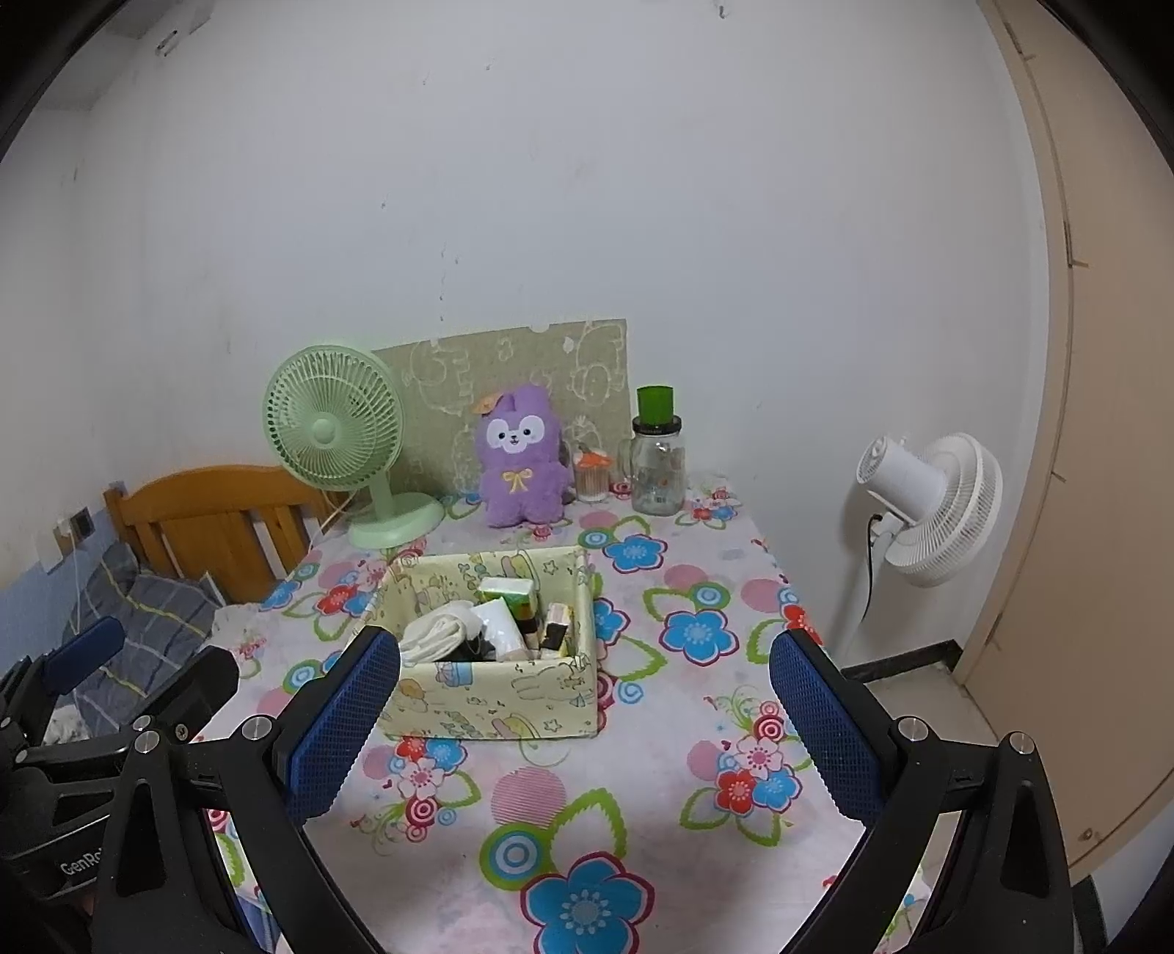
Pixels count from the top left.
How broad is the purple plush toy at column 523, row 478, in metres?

0.124 metres

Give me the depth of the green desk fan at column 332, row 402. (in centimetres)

52.3 centimetres

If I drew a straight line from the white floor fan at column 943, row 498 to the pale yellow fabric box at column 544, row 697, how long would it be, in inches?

28.2 inches

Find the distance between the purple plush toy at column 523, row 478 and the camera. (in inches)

26.3 inches

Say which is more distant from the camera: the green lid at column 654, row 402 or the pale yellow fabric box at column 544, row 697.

The green lid

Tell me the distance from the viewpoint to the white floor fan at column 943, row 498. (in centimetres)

59.0 centimetres

